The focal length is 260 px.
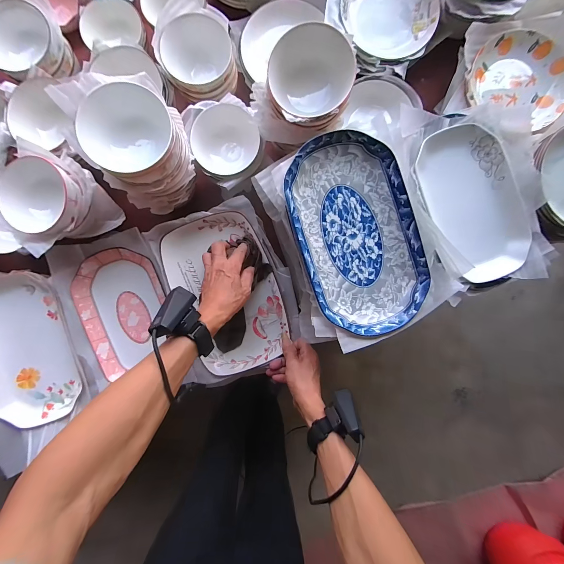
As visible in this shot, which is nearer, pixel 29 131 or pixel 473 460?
pixel 29 131

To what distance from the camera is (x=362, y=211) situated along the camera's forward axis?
440 mm

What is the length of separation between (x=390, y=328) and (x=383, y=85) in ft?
1.683

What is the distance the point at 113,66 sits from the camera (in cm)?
47.2

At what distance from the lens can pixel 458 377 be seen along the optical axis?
112.1cm

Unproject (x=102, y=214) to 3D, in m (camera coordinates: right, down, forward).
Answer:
(-0.341, -0.127, 0.492)

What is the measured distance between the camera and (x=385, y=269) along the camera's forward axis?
44.5 centimetres

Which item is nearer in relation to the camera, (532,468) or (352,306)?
(352,306)

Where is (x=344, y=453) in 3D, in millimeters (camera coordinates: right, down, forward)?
(87, 238, 358)

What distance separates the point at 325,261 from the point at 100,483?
384 mm

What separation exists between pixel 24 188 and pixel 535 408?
1838 mm

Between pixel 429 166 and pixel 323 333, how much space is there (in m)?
0.392

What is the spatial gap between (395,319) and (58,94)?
568mm

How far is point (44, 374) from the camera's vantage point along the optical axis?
540mm

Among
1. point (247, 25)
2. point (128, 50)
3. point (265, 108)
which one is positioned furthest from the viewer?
point (247, 25)

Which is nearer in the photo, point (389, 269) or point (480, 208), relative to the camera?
point (389, 269)

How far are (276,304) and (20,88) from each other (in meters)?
0.598

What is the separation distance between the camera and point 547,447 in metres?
1.113

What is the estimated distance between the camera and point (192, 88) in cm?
48.0

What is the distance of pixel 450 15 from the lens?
0.504 m

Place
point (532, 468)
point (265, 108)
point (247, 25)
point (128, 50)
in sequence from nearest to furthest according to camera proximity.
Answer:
1. point (265, 108)
2. point (128, 50)
3. point (247, 25)
4. point (532, 468)

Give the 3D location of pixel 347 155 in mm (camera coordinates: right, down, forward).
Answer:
(109, -210, 430)

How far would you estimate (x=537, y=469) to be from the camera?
1128mm
